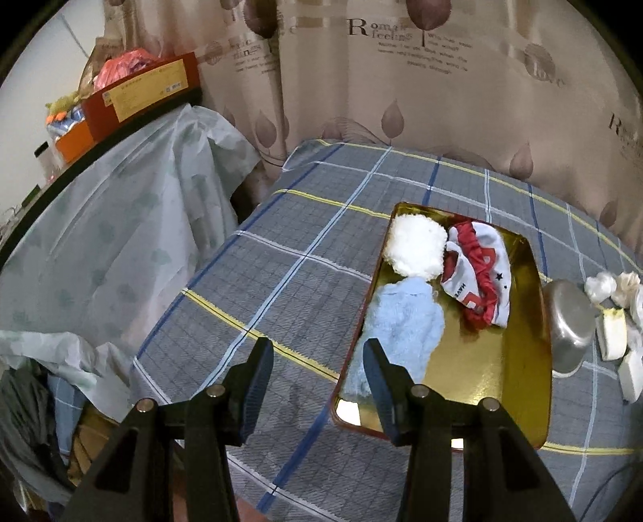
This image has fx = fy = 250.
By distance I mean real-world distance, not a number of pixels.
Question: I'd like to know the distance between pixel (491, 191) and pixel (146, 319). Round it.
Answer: 0.88 m.

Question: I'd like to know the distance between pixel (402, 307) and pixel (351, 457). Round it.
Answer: 0.13 m.

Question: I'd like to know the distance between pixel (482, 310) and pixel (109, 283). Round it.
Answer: 0.75 m.

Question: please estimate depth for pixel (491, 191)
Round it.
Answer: 0.34 m.

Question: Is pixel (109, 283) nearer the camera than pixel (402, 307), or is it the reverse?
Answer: Pixel (402, 307).

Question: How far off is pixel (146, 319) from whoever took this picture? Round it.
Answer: 0.58 m.

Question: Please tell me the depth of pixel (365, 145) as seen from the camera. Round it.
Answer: 0.47 m.

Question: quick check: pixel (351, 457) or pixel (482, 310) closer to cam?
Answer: Pixel (351, 457).

